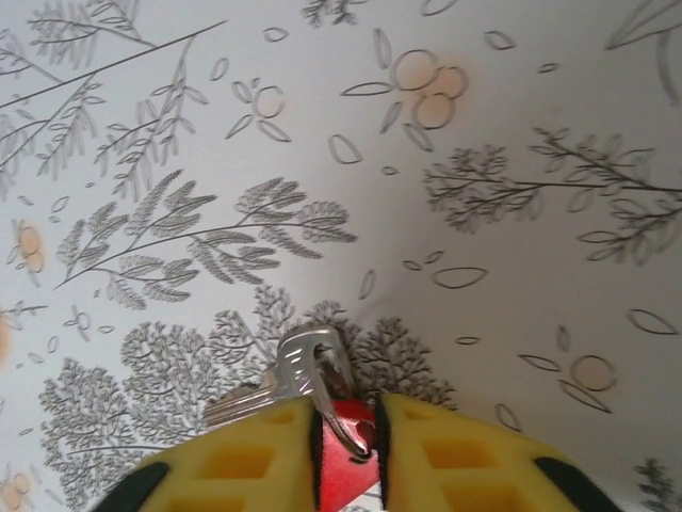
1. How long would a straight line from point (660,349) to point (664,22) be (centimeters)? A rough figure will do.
6 centimeters
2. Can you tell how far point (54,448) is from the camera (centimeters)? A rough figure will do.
15 centimeters
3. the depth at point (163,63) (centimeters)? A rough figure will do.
12 centimeters
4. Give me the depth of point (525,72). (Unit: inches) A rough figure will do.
3 inches
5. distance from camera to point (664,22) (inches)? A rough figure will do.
3 inches
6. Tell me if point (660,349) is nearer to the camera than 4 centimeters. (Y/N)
N
